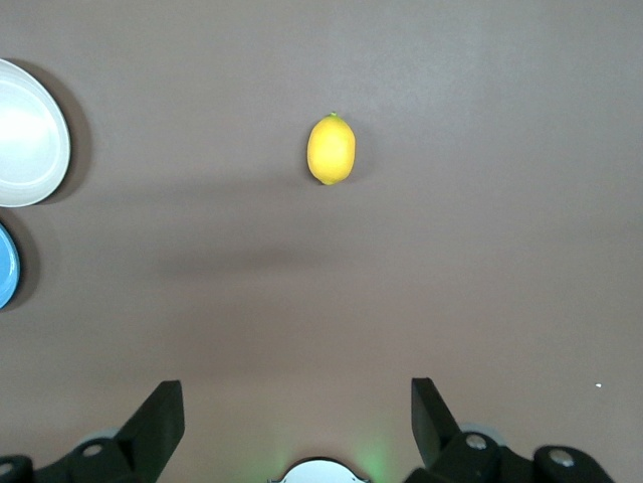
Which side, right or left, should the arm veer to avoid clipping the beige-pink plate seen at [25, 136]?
Right.

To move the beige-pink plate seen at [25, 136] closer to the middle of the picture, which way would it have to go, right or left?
Right.

